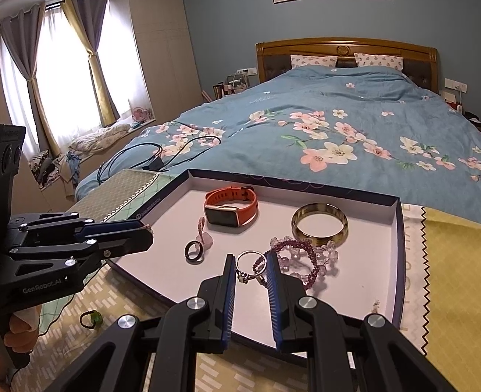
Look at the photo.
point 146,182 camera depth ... 40.3 cm
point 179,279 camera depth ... 20.8 cm
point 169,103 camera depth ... 242.1 cm
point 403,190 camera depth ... 35.5 cm
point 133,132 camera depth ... 211.9 cm
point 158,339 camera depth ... 6.3 cm
